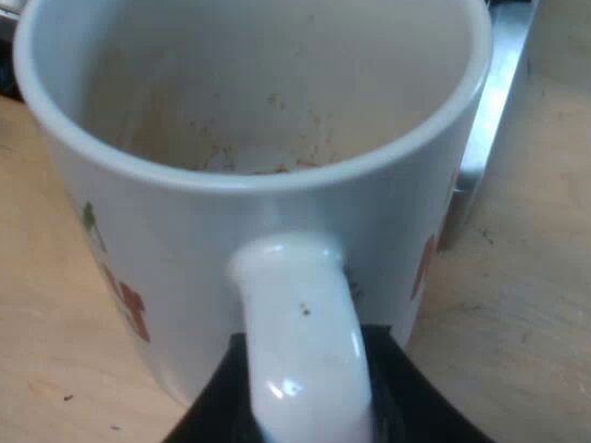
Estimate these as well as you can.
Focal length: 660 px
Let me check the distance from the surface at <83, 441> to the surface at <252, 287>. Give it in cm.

~23.2cm.

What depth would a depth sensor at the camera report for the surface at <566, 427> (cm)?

~30.1cm.

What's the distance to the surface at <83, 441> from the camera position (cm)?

~29.6cm.

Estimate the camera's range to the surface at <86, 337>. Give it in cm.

~32.0cm.

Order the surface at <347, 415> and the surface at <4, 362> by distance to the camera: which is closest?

The surface at <347, 415>.

